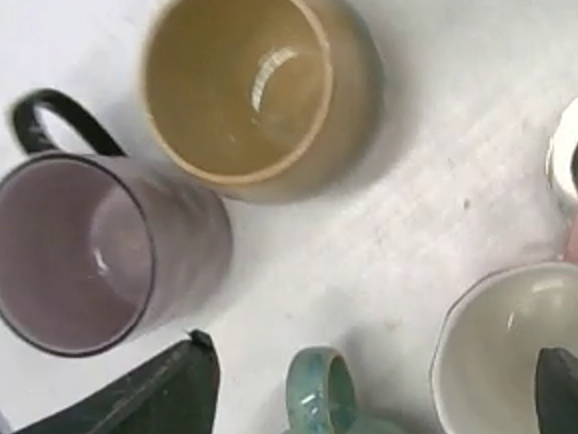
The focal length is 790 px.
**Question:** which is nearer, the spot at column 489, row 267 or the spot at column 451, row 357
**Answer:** That would be the spot at column 451, row 357.

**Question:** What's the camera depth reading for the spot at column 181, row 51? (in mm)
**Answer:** I'd estimate 349 millimetres.

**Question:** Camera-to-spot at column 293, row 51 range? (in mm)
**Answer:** Its depth is about 392 millimetres.

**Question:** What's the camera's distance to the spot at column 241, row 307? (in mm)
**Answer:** It's 423 millimetres away.

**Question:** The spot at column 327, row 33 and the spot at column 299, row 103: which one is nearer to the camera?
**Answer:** Should be the spot at column 327, row 33.

